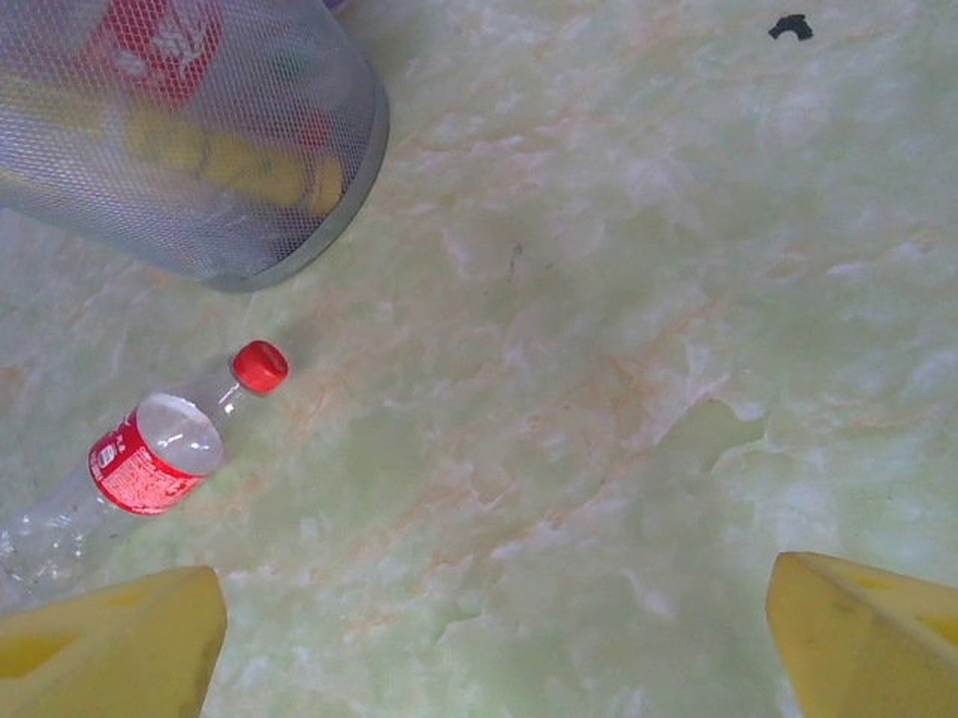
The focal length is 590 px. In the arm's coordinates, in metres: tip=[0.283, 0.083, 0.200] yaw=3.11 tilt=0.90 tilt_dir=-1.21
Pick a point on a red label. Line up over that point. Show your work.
Red label: at (127, 471)
Spot straight below the gripper: (683, 585)
Gap right in the picture ≈ -0.296 m
Gap up in the picture ≈ 0.068 m
Picture right, in the arm's axes = (cos(yaw), sin(yaw)) = (cos(3.11), sin(3.11)) = (-1.000, 0.032)
Picture up, in the arm's axes = (-sin(yaw), cos(yaw)) = (-0.032, -1.000)
Move = gap right * picture right + gap up * picture up = -0.296 * (-1.000, 0.032) + 0.068 * (-0.032, -1.000) = (0.294, -0.077) m
Goal = tip + move = (0.283, 0.083) + (0.294, -0.077) = (0.577, 0.006) m
Length of the move = sqrt(0.294^2 + (-0.077)^2) = 0.304 m
Lined up to begin with (within 0.02 m)? 0.304 >= 0.02, so no
